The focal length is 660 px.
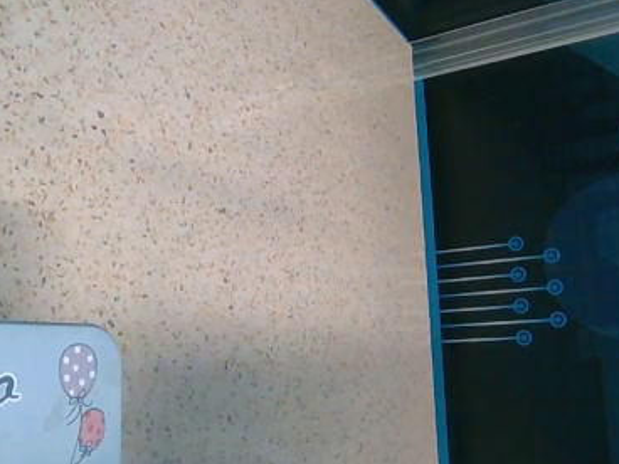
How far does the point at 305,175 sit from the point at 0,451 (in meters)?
0.370

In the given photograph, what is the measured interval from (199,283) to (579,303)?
51.0cm

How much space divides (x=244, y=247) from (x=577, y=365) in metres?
0.470

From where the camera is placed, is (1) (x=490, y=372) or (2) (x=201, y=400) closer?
(2) (x=201, y=400)

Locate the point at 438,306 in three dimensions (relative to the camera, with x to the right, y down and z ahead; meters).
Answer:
(0.156, 0.092, 0.800)

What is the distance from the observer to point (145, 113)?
36.3 cm

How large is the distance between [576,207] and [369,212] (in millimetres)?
278

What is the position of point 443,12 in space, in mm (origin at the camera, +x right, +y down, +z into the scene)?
(158, -259, 784)

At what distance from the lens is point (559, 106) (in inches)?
30.77

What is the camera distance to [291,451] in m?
0.451

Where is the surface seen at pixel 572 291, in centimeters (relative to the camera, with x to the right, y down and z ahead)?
(29.6, 6.8, 74.2)

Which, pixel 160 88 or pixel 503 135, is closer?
pixel 160 88

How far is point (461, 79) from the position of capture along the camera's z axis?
84.5 centimetres

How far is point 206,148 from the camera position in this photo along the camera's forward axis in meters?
0.408

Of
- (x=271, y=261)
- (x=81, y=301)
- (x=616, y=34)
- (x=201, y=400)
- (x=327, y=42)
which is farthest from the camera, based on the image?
(x=616, y=34)

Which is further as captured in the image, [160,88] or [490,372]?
[490,372]

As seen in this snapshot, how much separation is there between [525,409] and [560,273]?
160 mm

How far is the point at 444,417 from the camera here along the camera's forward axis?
77.4 cm

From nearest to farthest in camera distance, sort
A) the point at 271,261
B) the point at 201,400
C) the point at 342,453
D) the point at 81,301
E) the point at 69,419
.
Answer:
the point at 69,419 → the point at 81,301 → the point at 201,400 → the point at 271,261 → the point at 342,453

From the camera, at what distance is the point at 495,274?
0.785 metres

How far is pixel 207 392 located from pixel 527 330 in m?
0.490

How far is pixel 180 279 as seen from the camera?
370 mm

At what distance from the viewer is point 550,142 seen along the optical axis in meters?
0.780
